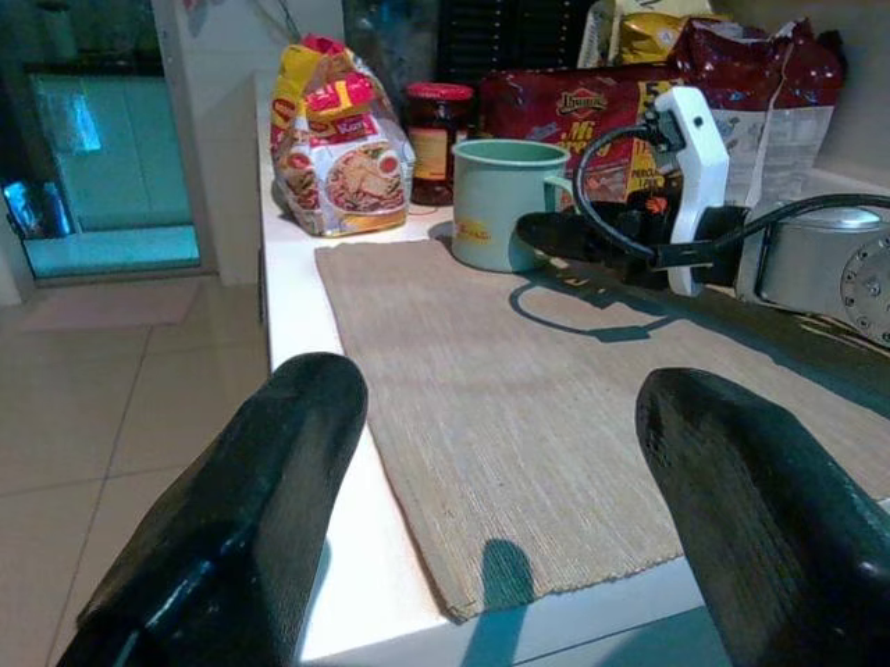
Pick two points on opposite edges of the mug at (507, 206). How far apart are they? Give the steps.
True span ≈ 7.5 cm
Edges: (454, 205), (557, 207)
Span in the image = √((557 − 454)² + (207 − 205)²) = 103 px
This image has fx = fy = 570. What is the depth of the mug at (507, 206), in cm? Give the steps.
Distance from the camera = focal length × true span ÷ span in the image = 570 × 7.5 ÷ 103 = 41.5 cm
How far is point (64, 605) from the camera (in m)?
0.88
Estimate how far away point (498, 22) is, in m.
0.63
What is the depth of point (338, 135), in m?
0.45
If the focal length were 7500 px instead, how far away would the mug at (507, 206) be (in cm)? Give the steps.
Distance from the camera = focal length × true span ÷ span in the image = 7500 × 7.5 ÷ 103 = 546.1 cm
